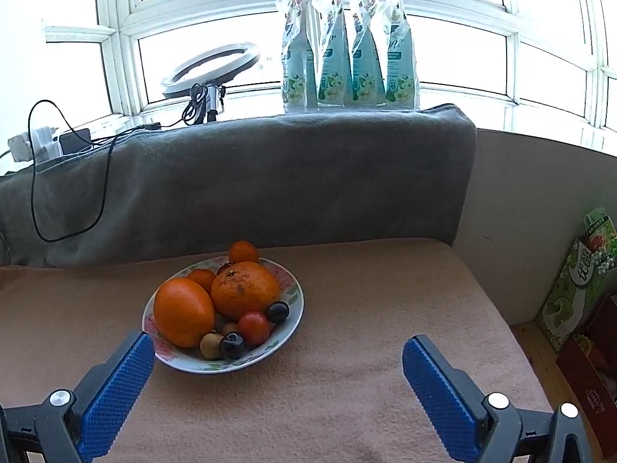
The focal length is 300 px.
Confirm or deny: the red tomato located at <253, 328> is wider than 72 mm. no
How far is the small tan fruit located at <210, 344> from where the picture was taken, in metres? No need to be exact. 0.27 m
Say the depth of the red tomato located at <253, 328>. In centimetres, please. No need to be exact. 27 cm
